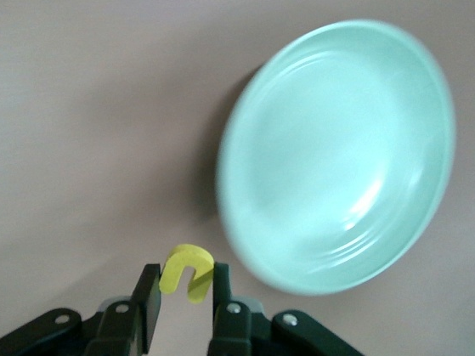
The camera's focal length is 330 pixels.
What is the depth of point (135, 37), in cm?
20.5
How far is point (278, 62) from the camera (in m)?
0.214
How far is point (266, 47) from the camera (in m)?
0.230
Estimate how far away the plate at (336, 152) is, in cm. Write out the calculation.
Real size: about 19.9 cm
Edges: (335, 24), (335, 291)
Size in pixels = 291 - 24 = 267 px
Distance from the camera = focal length * real size / size in pixels = 330 * 19.9 / 267 = 24.6 cm
